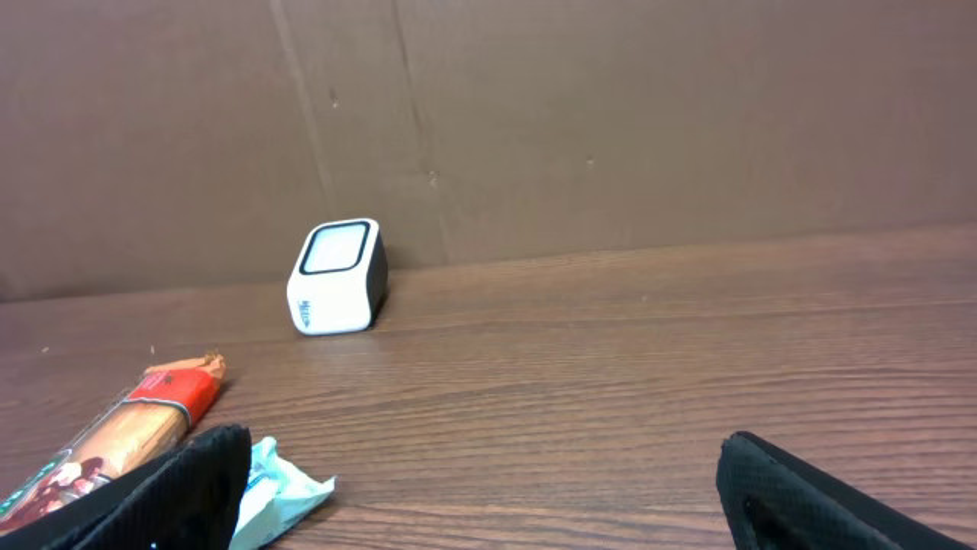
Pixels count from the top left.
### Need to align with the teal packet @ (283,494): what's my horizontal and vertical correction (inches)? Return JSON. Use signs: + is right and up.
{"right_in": -4.9, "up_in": -7.0}

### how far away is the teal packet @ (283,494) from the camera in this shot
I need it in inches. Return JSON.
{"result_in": 11.8}

